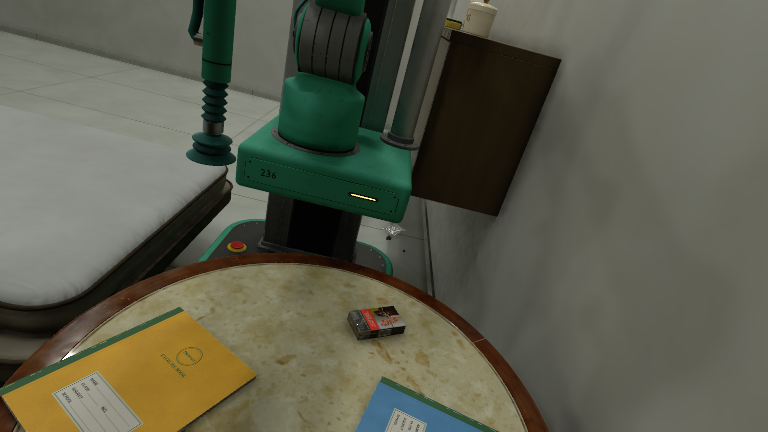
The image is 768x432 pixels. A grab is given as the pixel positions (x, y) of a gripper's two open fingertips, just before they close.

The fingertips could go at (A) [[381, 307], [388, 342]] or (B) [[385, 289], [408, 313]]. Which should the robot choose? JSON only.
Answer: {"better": "A", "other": "misses"}

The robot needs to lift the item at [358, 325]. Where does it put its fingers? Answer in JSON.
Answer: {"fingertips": [[365, 306], [395, 344]]}

